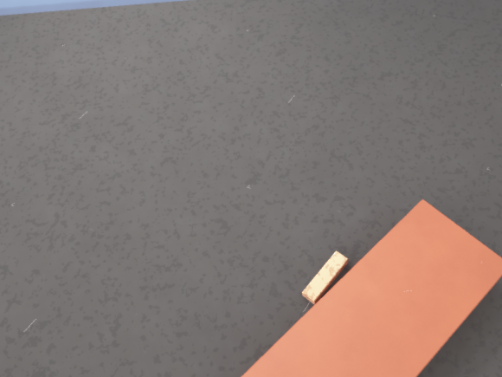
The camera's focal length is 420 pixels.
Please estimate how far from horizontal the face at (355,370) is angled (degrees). 0 deg
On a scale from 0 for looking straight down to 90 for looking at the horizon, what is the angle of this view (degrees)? 33 deg
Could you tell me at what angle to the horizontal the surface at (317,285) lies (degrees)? 0 deg
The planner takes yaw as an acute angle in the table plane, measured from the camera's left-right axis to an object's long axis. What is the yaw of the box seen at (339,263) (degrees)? 48 deg
